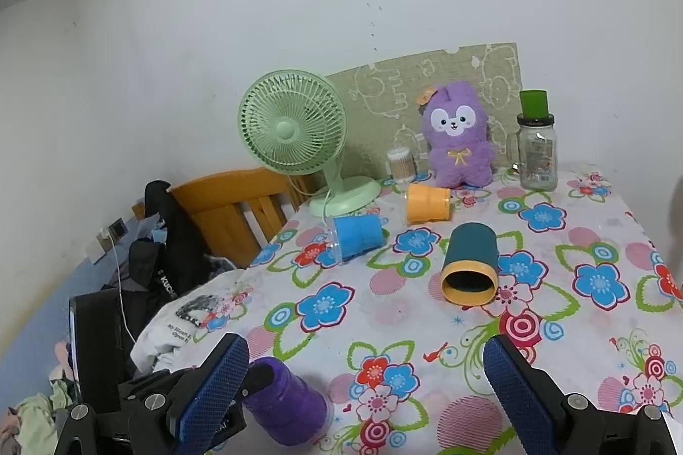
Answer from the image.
Given the purple plush toy and the orange cup at [426, 203], the object that is smaller in reality is the orange cup.
Left/right direction to push the purple plush toy to the green fan: left.
Left/right direction to push the orange cup at [426, 203] to the green fan: left.
The way the orange cup at [426, 203] must go, vertically in the frame, to land at the green fan is up.
Relative to the blue cup at [355, 234], the purple plush toy at [454, 118] is, in the camera's directions, 19 cm right, 24 cm up and 8 cm forward.
